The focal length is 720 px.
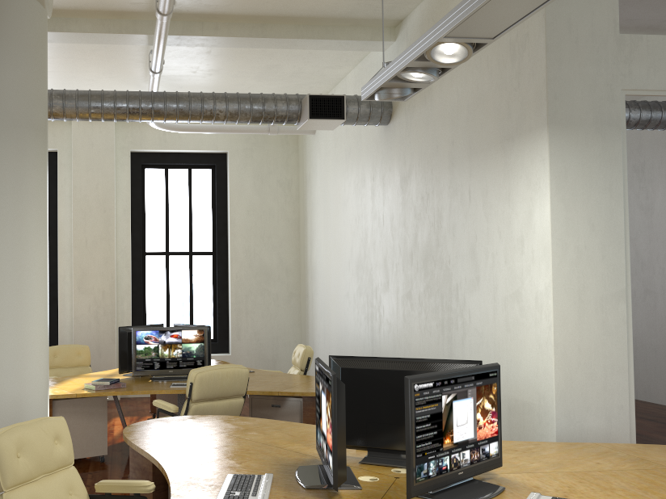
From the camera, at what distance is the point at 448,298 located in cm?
667

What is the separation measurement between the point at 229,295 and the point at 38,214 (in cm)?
697

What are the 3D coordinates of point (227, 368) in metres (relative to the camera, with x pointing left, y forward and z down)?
(0.90, 6.10, 1.03)

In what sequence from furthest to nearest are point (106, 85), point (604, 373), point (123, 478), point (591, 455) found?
point (106, 85)
point (123, 478)
point (604, 373)
point (591, 455)

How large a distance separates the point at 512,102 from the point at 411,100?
6.29 feet

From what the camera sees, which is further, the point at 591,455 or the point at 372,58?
the point at 372,58

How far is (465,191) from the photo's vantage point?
6381mm

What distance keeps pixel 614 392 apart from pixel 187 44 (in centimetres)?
516

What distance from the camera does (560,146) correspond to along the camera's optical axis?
5.28 m

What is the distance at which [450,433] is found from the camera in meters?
3.30

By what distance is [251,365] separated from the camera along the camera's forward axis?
1151 cm

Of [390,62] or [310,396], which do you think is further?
[310,396]

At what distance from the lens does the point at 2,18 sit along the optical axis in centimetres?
452

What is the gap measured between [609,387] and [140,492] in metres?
3.35

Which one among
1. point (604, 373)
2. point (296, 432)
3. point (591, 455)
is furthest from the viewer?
point (604, 373)

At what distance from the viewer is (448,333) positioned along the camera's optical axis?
6681 mm

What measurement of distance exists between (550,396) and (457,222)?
1862 mm

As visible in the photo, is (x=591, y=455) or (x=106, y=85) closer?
(x=591, y=455)

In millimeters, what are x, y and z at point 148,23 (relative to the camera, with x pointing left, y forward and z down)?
(1870, 7167, -2307)

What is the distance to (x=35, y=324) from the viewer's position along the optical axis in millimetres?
4533

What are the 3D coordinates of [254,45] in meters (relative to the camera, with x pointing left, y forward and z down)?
(0.85, 7.71, -2.18)

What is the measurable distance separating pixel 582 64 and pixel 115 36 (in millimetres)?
4368

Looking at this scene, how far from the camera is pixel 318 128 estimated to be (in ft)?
25.9
